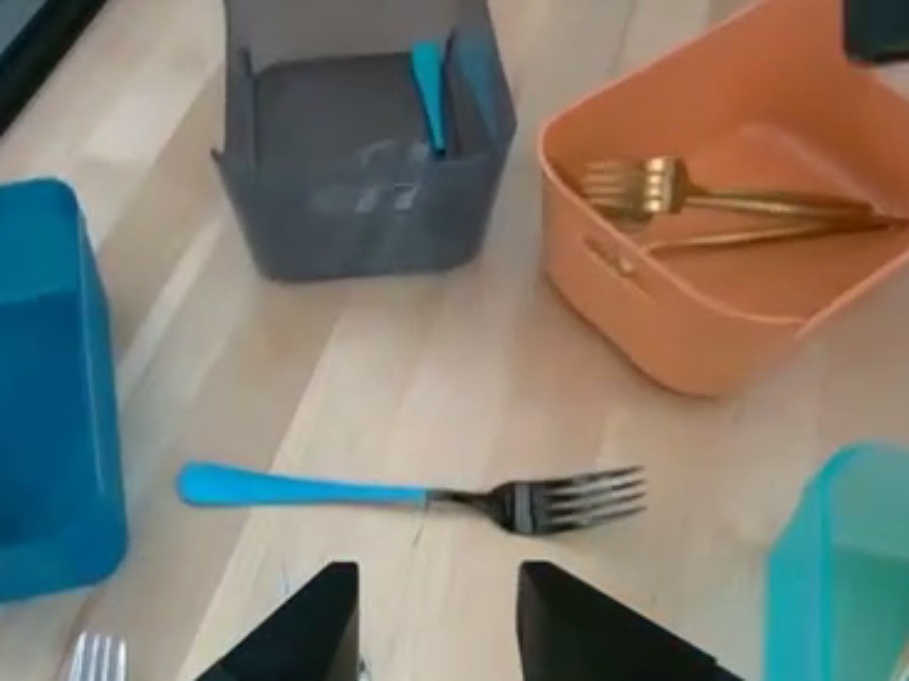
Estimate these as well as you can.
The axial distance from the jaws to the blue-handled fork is 0.23 m.
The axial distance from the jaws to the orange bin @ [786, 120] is 0.38 m.
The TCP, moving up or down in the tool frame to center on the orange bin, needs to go 0.08 m up.
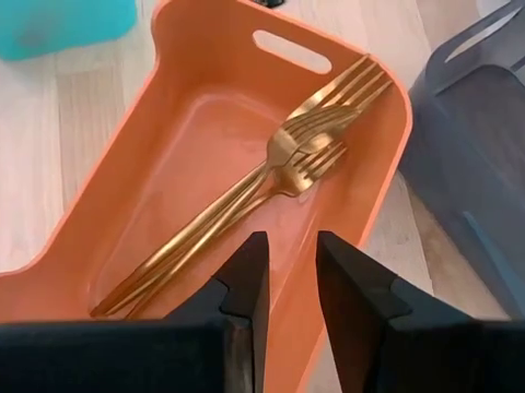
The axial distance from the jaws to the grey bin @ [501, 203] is 0.07 m.
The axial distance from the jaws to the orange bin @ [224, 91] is 0.17 m.
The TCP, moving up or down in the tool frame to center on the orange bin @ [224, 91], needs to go 0.04 m up.
